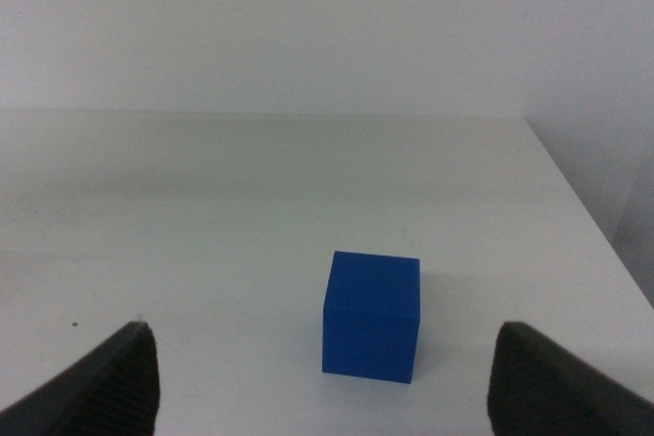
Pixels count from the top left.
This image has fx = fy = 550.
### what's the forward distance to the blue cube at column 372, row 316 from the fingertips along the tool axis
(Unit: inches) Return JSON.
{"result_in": 5.7}

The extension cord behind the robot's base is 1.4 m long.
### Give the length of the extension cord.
1.4 m

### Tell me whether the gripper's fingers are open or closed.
Open

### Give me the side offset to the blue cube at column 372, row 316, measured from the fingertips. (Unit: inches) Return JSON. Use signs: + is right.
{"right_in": 1.2}

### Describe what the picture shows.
A blue cube sits on a white surface between the two dark fingers of a gripper, with pale walls behind and to the right.

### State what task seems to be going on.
Picking up a block

